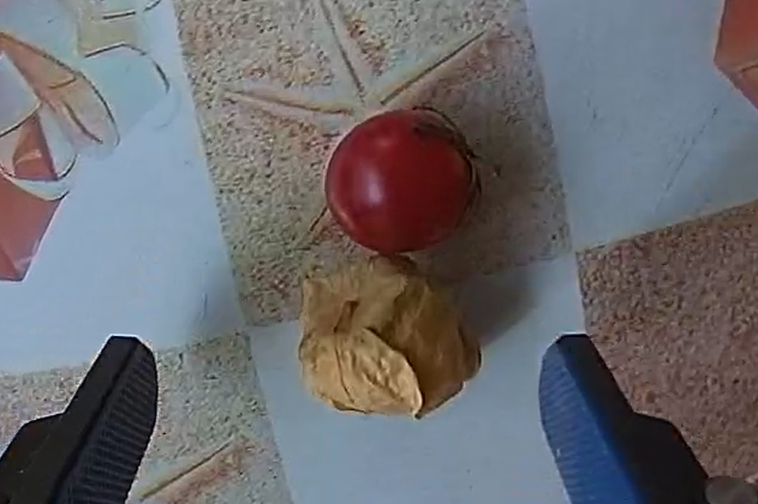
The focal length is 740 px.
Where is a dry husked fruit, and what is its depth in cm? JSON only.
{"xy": [386, 336], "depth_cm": 10.7}
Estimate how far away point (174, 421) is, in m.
0.128
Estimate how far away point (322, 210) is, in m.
0.128
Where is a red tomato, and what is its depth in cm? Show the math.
Position in the image: (398, 183)
Edge pixels: (325, 198), (476, 165)
Span in pixels = √((476 − 325)² + (198 − 165)²) = 155 px
True span ≈ 2.4 cm
Depth = focal length × true span / span in pixels = 740 × 2.4 / 155 = 11.5 cm
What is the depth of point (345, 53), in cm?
12.7
